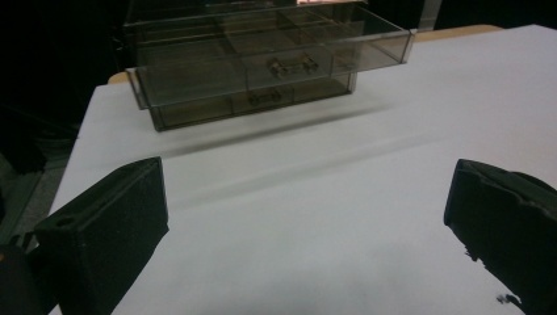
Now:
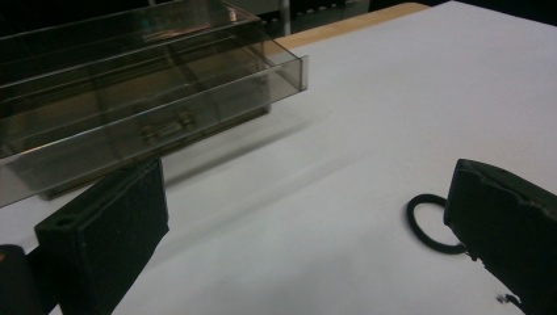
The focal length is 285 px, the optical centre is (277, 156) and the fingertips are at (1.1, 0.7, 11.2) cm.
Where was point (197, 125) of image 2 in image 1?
[317, 70]
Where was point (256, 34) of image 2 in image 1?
[359, 13]
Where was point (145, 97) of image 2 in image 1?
[268, 47]
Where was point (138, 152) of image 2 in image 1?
[263, 86]
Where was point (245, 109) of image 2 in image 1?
[349, 70]
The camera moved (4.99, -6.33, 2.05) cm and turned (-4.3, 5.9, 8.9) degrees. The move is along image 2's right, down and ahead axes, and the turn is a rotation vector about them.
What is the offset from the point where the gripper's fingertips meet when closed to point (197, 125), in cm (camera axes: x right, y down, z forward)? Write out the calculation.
Match in image 1: (317, 70)
Lens distortion: small
Without the rotation = (317, 70) rotated by (4.3, -5.9, -8.9) degrees = (272, 44)
Shift in y = 44 - 125 = -81 px
Pixels from centre = 44 - 156 = -112 px
Depth = (focal length * move down - pixels from centre * move ahead) / shift = (285 * (-6.33) - (-112) * 2.05) / (-81) = (-1804.05 - (-229.6)) / (-81) = -1574.45 / (-81) = 19.4 cm
Right of the camera = (x - centre x) * depth / focal length = (197 - 277) * 19.4 / 285 = -5.4 cm
Down from the camera = (y - centre y) * depth / focal length = (125 - 156) * 19.4 / 285 = -2.1 cm
Offset = (right, down, depth) - fingertips = (-5.4, -2.1, 19.4) - (1.1, 0.7, 11.2) = (-6.5, -2.8, 8.2) cm
If I closed now, would that point be between the fingertips? no
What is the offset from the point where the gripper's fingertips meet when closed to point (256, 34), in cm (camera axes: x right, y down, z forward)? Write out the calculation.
Match in image 1: (359, 13)
Lens distortion: small
Without the rotation = (359, 13) rotated by (4.3, -5.9, -8.9) degrees = (306, -21)
Shift in y = -21 - 34 = -55 px
Pixels from centre = -21 - 156 = -177 px
Depth = (focal length * move down - pixels from centre * move ahead) / shift = (285 * (-6.33) - (-177) * 2.05) / (-55) = (-1804.05 - (-362.85)) / (-55) = -1441.2 / (-55) = 26.2 cm
Right of the camera = (x - centre x) * depth / focal length = (256 - 277) * 26.2 / 285 = -1.9 cm
Down from the camera = (y - centre y) * depth / focal length = (34 - 156) * 26.2 / 285 = -11.2 cm
Offset = (right, down, depth) - fingertips = (-1.9, -11.2, 26.2) - (1.1, 0.7, 11.2) = (-3.0, -11.9, 15.0) cm
If I closed now, would that point be between the fingertips? no
